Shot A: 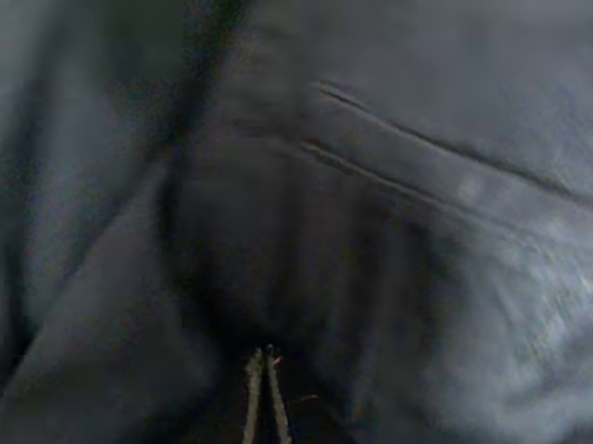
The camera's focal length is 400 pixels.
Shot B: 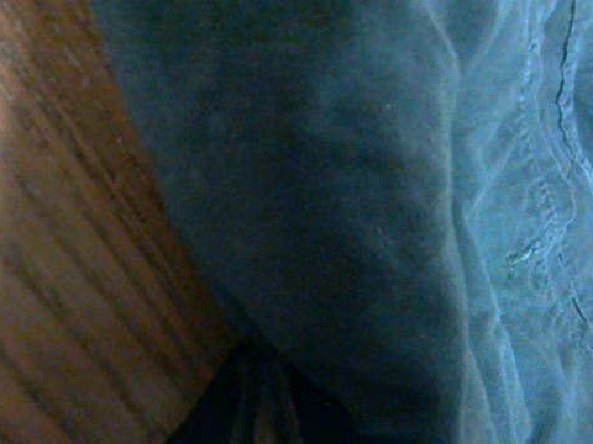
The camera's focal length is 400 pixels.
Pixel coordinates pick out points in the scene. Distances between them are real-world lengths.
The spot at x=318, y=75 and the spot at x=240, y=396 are 2.5 inches apart.
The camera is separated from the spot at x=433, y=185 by 3.5 inches.
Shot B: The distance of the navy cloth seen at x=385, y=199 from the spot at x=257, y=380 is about 1.8 inches.
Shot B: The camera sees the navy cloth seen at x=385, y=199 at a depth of 3.3 inches.
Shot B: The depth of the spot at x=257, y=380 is 3.3 inches.
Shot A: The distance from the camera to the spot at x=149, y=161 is 4.5 inches.
